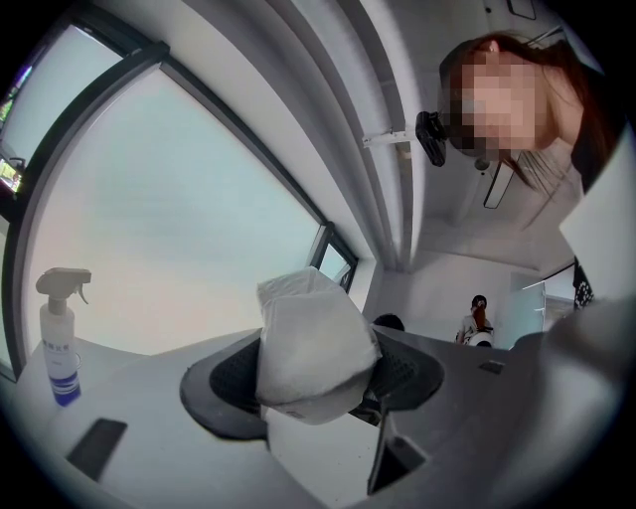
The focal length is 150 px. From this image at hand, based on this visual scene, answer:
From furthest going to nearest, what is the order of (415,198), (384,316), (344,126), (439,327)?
1. (439,327)
2. (384,316)
3. (415,198)
4. (344,126)

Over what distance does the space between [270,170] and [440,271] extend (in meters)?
2.781

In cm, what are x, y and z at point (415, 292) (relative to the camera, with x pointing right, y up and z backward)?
(168.1, -63.5, -216.0)

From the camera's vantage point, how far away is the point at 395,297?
2315 mm

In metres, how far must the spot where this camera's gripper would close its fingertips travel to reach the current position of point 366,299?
1.841

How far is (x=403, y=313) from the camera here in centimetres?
213.9

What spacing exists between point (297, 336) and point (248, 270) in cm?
86.3

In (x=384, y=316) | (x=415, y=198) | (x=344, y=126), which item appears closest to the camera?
(x=344, y=126)

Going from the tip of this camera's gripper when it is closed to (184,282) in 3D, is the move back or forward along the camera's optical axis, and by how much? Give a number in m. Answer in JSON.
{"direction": "forward", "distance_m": 0.461}

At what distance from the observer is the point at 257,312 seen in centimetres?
94.4

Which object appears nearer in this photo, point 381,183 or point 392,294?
point 381,183

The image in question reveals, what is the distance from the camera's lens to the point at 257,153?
2.432 ft

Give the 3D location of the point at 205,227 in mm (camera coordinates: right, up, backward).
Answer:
(-527, 132, -625)

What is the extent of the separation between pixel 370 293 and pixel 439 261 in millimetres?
1470

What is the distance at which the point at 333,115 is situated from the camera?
2.093ft

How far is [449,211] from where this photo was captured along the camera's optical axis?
2.079 m

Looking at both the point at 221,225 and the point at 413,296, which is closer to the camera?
the point at 221,225

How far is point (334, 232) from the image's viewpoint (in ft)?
4.706

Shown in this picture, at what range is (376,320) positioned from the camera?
1216 millimetres

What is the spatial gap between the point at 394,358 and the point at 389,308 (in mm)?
2679

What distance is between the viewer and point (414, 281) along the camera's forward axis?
223.4 centimetres

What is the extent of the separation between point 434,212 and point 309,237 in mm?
2571

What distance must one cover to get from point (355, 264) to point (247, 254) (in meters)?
1.485

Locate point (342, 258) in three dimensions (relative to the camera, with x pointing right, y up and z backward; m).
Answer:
(0.371, -0.060, -1.955)

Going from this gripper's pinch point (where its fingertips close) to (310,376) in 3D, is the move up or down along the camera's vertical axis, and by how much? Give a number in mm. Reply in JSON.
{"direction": "down", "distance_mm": 18}

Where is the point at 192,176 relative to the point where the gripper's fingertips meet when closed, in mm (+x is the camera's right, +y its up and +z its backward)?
(-568, 413, -418)

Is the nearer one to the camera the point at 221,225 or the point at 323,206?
the point at 221,225
